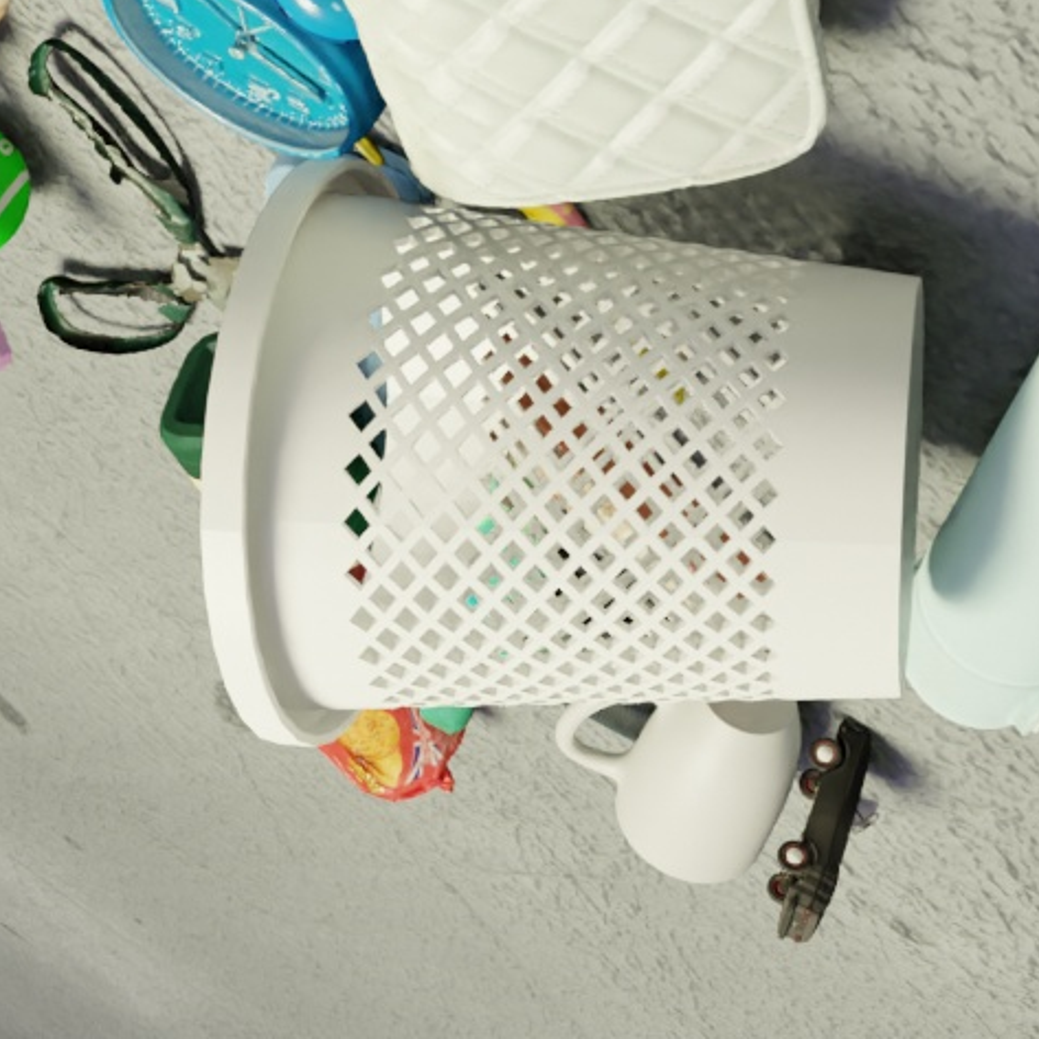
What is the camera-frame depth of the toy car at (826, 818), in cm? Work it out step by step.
Edge pixels: (853, 718), (785, 939)
True size across the line of sight ≈ 10.0 cm
Size in the image = sqrt((853 - 785)^2 + (939 - 718)^2) = 231 px
Focal length ≈ 2020 px
Depth = focal length * true size / size in the image = 2020 * 10.0 / 231 = 87.4 cm
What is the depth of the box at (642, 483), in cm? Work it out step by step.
Edge pixels: (597, 335), (597, 608)
True size across the line of sight ≈ 11.0 cm
Size in the image = 608 - 335 = 273 px
Depth = focal length * true size / size in the image = 2020 * 11.0 / 273 = 81.4 cm
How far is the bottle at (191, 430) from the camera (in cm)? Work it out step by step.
Edge pixels: (169, 387), (367, 473)
True size across the line of sight ≈ 9.3 cm
Size in the image = sqrt((367 - 169)^2 + (473 - 387)^2) = 216 px
Depth = focal length * true size / size in the image = 2020 * 9.3 / 216 = 87.0 cm
